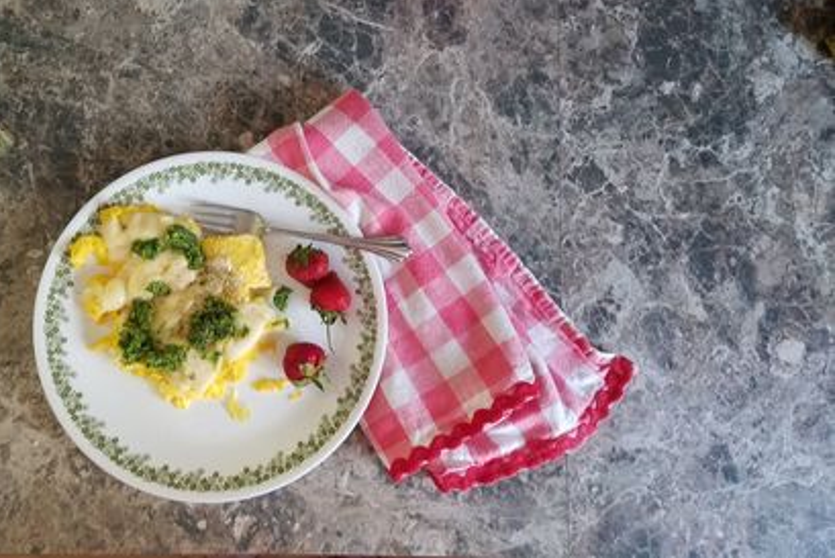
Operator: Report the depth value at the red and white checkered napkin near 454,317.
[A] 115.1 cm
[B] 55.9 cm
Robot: A
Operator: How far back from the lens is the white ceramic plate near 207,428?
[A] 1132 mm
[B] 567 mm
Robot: A
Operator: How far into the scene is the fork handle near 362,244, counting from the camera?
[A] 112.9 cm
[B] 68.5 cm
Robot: A
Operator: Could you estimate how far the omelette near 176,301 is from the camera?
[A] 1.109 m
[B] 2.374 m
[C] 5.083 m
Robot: A
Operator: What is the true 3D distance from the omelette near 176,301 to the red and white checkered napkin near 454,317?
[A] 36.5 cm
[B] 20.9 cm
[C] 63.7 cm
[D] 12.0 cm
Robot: B
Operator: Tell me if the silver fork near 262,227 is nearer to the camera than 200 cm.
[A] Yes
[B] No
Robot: A
